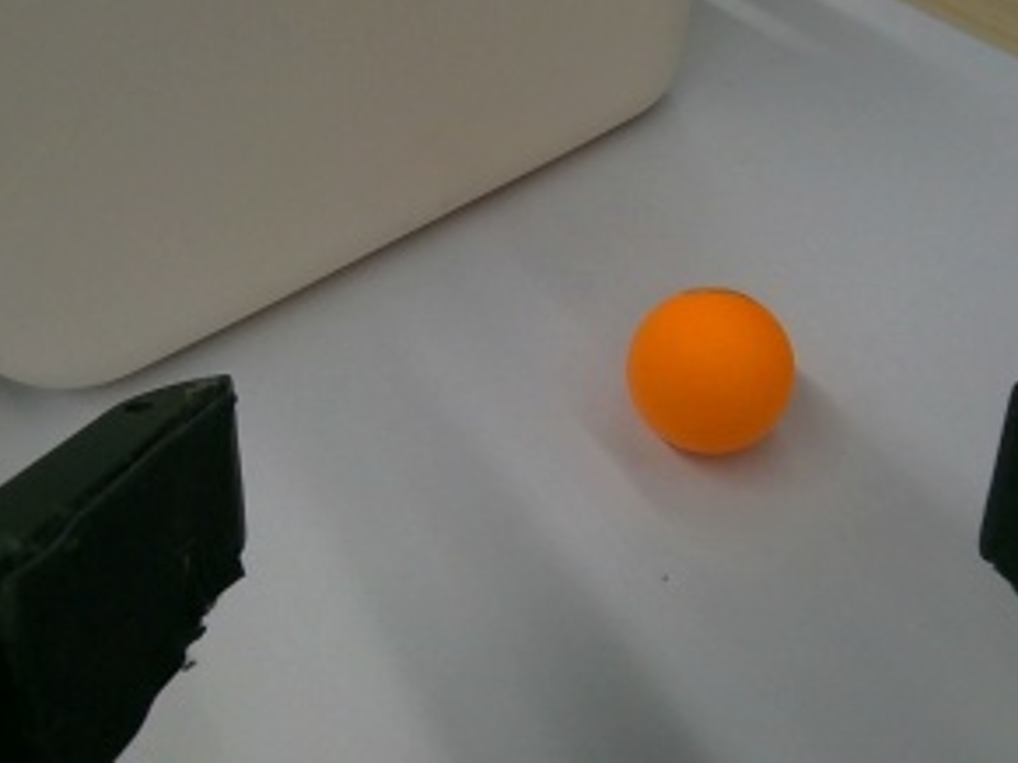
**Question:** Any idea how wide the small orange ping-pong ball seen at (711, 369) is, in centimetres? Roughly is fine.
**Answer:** I'd estimate 4 centimetres.

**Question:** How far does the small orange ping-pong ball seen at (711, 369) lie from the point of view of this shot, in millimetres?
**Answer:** Depth: 172 millimetres.

